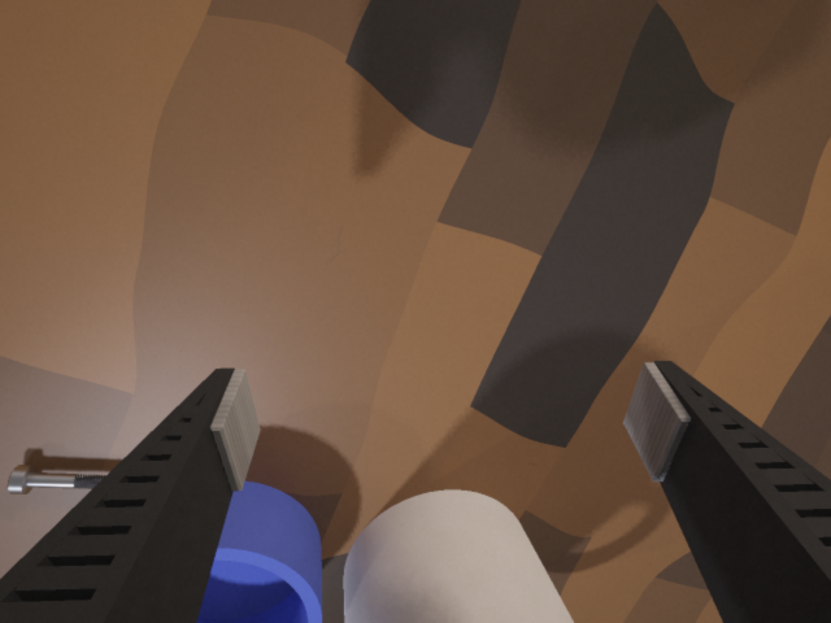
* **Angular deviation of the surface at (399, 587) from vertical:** 1°
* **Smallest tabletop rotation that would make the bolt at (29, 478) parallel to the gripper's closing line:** 10°
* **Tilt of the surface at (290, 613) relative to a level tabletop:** 89°
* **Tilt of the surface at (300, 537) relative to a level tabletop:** 89°
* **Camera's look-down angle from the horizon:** 68°
